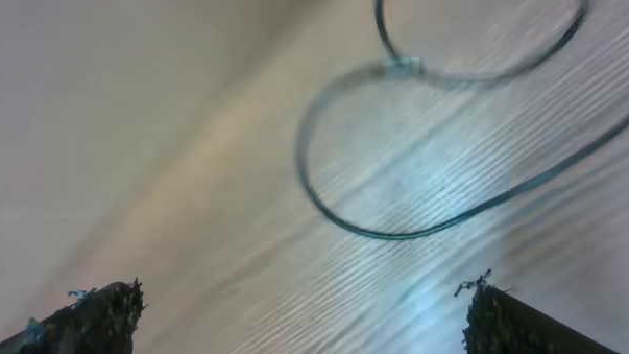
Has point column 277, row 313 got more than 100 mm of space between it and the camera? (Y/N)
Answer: Y.
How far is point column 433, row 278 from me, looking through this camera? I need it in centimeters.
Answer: 25 cm.
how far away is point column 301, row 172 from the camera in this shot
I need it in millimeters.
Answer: 304 mm.
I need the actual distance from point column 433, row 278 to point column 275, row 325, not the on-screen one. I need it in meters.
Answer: 0.15 m.
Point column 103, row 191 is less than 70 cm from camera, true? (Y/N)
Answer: Y.
